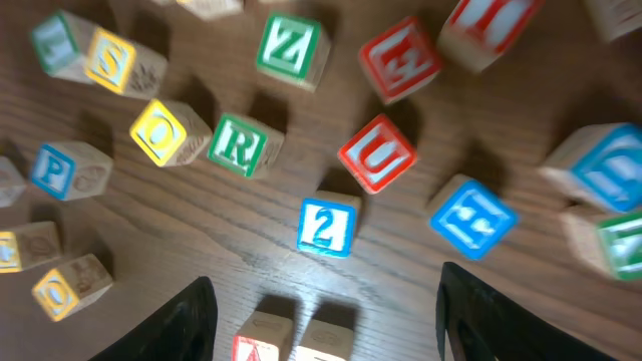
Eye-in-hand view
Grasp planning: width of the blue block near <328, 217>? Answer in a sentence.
For the blue block near <328, 217>, the width is 0.029 metres.
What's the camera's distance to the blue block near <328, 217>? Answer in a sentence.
Looking through the camera, the blue block near <328, 217> is about 0.174 metres away.
